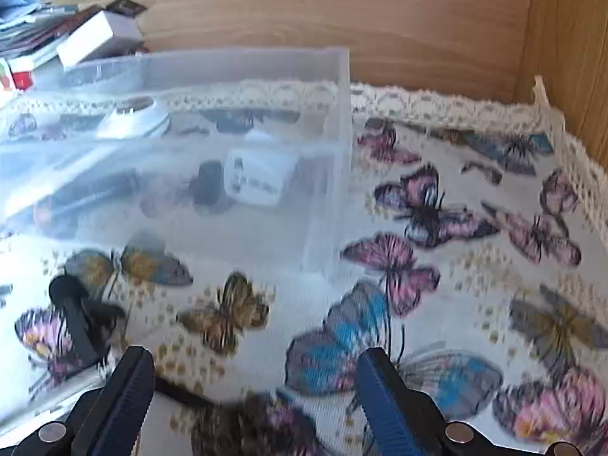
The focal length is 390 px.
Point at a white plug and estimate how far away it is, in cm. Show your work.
Position in the image: (258, 176)
Edges: (222, 177), (292, 177)
Apparent size = 292 - 222 = 70 px
True size: about 3.0 cm
Distance = focal length * true size / apparent size = 390 * 3.0 / 70 = 16.7 cm
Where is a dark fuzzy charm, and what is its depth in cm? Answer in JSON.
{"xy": [232, 442], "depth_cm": 13.8}
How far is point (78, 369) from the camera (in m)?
0.164
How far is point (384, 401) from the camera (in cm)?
8.7
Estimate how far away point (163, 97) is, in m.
0.347
